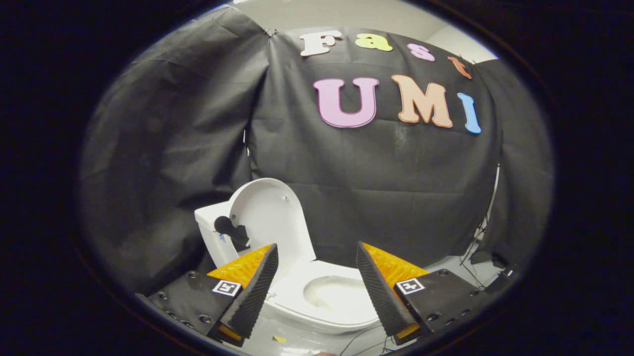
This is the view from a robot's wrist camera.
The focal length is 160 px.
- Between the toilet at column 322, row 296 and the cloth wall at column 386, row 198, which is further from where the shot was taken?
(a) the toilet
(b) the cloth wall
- (b)
